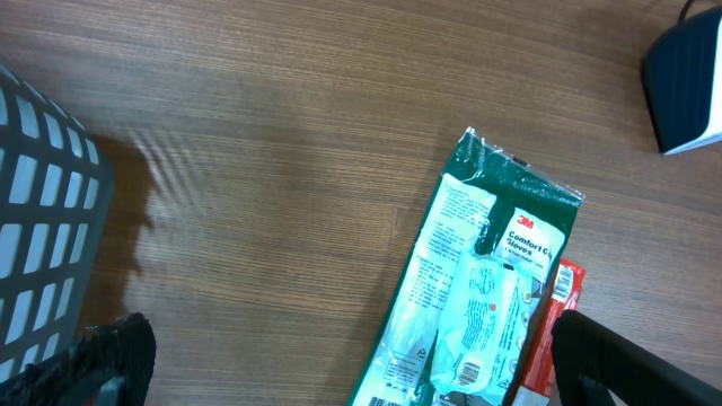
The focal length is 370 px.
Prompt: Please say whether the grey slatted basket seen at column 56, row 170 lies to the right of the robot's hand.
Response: no

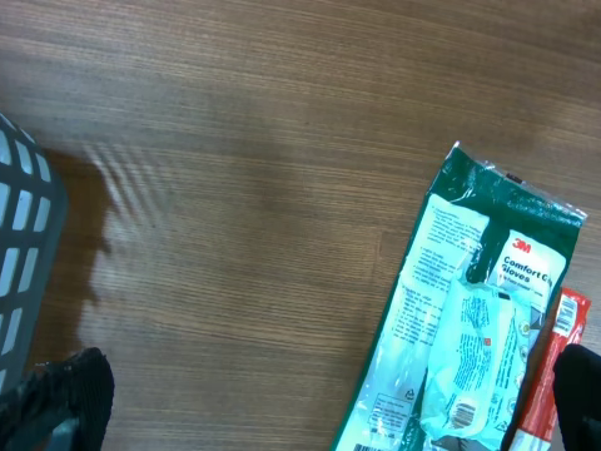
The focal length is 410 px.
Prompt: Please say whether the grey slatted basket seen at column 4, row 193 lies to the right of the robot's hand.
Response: no

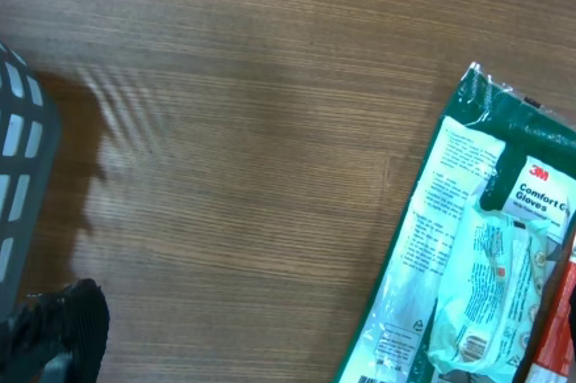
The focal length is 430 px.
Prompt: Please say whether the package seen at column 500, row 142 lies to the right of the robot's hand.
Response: yes

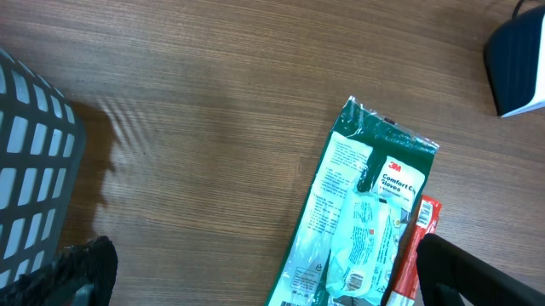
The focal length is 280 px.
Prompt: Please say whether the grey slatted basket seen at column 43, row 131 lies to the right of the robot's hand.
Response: no

